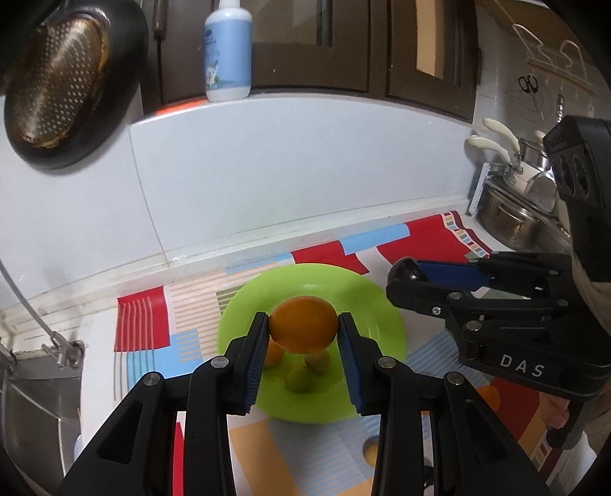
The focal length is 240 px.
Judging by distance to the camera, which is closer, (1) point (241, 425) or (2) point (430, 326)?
(1) point (241, 425)

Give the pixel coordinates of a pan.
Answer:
(69, 84)

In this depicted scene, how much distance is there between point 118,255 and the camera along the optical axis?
0.866 feet

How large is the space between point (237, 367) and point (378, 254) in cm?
35.5

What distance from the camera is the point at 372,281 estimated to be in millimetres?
344

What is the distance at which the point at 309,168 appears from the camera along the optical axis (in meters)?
0.316

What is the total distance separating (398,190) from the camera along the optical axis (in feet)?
1.344

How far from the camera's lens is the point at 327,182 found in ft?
1.122

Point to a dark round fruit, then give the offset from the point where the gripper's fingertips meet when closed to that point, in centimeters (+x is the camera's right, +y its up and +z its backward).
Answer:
(407, 269), offset (6.6, 2.8, -0.8)

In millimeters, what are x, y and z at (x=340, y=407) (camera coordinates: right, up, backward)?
(36, -142, -190)

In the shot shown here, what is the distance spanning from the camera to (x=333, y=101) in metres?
0.262

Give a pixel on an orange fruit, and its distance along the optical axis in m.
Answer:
(304, 328), 0.105 m

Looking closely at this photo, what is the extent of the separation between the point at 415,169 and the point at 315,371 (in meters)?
0.396

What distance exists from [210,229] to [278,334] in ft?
0.810

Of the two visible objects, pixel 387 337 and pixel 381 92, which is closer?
pixel 387 337

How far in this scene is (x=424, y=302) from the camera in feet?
0.366

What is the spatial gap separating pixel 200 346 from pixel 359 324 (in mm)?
198

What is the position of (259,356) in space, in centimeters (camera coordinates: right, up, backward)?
(-1.8, -4.1, -9.1)

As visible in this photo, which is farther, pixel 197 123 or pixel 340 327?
pixel 197 123

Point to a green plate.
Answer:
[382, 317]

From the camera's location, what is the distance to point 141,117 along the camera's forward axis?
196 millimetres
